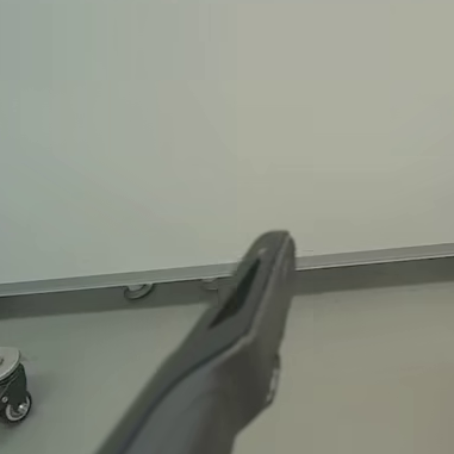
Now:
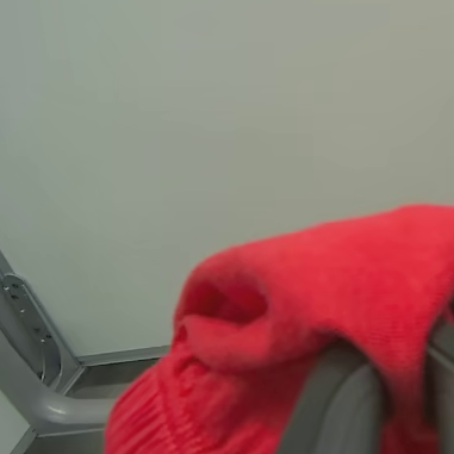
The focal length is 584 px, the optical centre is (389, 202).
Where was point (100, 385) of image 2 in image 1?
out of view
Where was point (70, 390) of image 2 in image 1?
out of view
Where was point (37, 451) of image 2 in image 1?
out of view
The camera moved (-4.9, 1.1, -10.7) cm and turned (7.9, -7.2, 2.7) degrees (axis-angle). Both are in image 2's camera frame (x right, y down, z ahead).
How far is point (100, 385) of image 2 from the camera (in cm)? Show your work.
Match in image 1: out of view, so can't triangulate
Depth ≈ 90.2 cm
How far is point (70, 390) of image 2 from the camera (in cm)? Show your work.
Match in image 1: out of view, so can't triangulate
Depth ≈ 88.4 cm
